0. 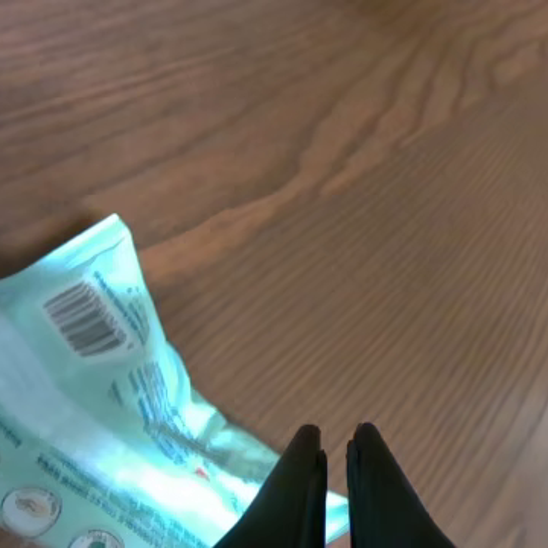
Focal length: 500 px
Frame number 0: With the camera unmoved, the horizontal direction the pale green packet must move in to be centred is right.
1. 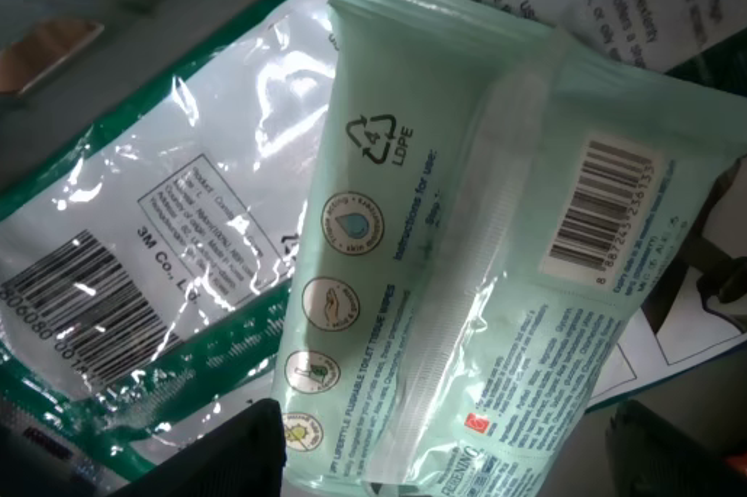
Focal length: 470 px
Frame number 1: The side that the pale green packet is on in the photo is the right.
